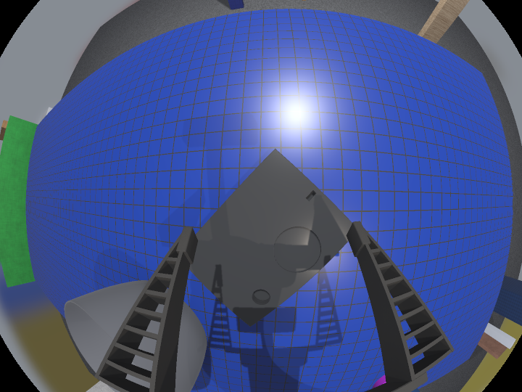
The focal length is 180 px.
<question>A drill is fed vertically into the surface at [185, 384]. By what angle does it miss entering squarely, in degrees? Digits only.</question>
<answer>89</answer>
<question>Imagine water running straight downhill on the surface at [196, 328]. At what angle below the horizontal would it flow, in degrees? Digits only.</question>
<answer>79</answer>
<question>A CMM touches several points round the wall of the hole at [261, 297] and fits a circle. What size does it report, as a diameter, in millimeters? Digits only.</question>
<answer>20</answer>
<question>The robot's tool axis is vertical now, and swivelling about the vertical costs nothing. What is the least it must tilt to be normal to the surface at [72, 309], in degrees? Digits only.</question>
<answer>90</answer>
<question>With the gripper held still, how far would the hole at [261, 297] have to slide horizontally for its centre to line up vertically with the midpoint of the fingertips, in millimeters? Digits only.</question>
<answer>85</answer>
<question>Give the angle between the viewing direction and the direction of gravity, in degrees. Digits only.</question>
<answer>8</answer>
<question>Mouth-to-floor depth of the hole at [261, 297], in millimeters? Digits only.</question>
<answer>12</answer>
